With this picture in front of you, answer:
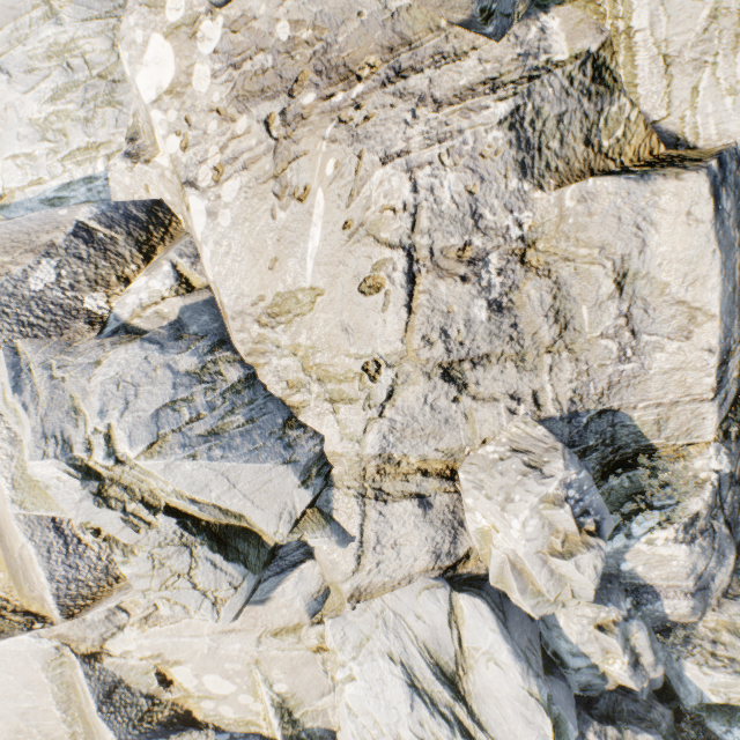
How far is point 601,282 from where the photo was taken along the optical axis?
21.5ft

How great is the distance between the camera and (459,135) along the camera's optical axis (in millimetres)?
5801

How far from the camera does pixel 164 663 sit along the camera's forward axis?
8.65m

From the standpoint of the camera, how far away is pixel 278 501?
7.06 metres

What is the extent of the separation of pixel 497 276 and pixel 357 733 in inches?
399

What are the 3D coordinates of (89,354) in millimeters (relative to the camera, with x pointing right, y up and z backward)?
(-5405, 301, -7133)

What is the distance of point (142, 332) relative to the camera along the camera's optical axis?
7.39m

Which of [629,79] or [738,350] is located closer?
[629,79]

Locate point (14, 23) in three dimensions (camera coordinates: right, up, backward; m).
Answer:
(-9.52, 9.27, -9.91)

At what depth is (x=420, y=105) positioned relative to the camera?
598cm

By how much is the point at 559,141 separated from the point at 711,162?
7.48 ft

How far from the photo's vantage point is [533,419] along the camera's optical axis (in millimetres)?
7199

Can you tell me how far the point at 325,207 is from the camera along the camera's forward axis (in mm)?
6336

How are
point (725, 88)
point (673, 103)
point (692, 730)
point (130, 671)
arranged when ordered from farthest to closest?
point (692, 730) > point (130, 671) > point (673, 103) > point (725, 88)

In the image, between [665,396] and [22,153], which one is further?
[22,153]

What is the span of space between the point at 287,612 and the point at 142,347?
663cm

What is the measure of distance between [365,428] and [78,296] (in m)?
6.27

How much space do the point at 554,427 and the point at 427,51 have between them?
7.08 meters

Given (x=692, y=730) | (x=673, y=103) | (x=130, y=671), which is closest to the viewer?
(x=673, y=103)

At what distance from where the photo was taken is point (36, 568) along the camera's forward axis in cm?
795

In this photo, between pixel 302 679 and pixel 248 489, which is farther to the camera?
pixel 302 679

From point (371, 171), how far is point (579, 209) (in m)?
3.50

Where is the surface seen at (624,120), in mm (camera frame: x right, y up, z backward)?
(4245, 4148, -6160)
